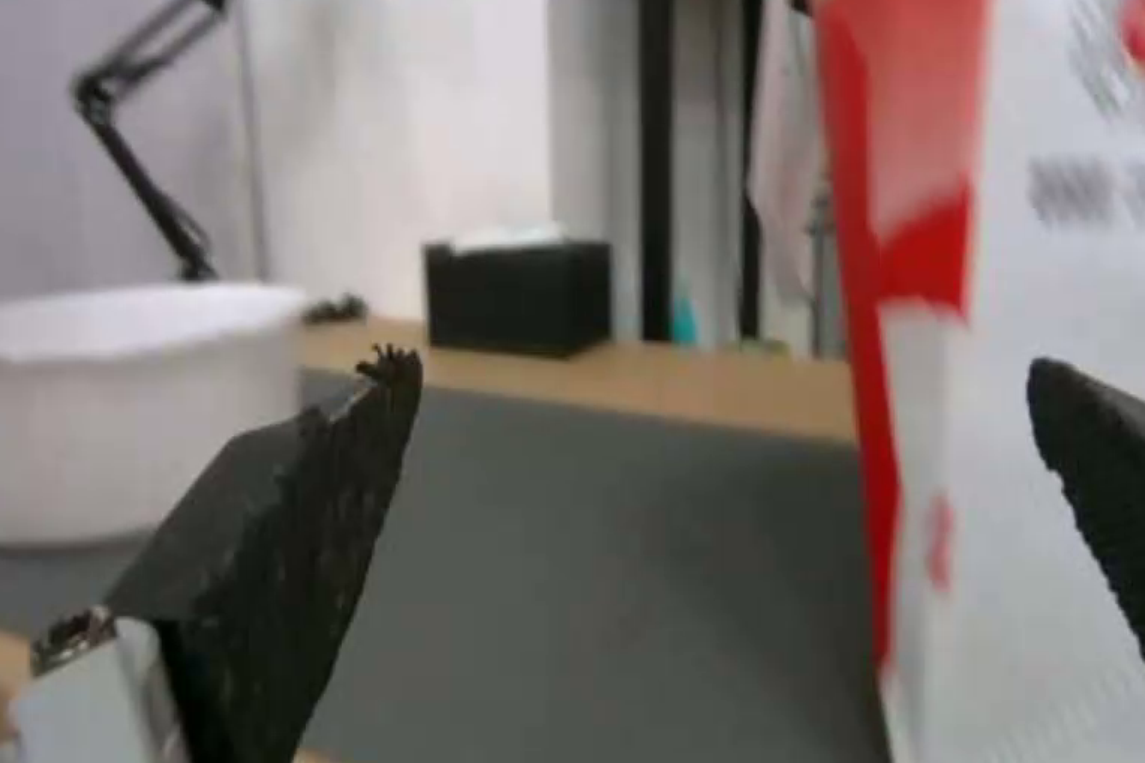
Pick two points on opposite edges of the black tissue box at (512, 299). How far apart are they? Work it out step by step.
Physical size ≈ 22.3 cm
Opposite edges: (426, 299), (610, 299)
Apparent size = 610 − 426 = 184 px
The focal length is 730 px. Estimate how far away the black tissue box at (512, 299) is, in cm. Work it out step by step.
Depth = focal length × physical size ÷ apparent size = 730 × 22.3 ÷ 184 = 88.5 cm
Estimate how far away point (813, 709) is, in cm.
32.3
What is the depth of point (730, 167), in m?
1.446
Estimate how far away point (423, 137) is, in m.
1.009
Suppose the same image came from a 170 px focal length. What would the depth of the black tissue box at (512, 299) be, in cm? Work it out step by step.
Depth = focal length × physical size ÷ apparent size = 170 × 22.3 ÷ 184 = 20.6 cm
